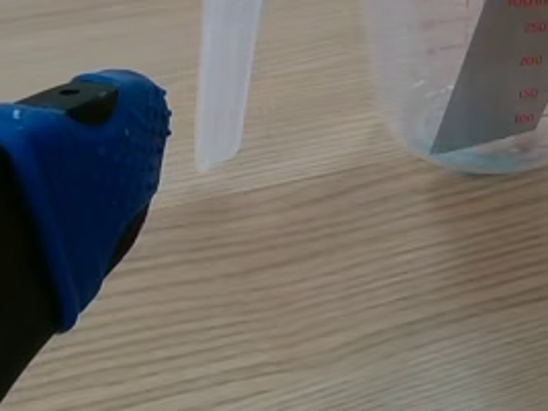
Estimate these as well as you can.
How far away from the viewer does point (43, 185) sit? 95 millimeters
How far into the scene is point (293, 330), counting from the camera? 207 millimeters
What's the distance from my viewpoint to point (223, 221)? 246 millimeters
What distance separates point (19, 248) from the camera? 95 millimeters
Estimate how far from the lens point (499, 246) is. 222 millimeters
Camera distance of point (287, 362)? 198 millimeters
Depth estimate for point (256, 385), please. 194 millimeters
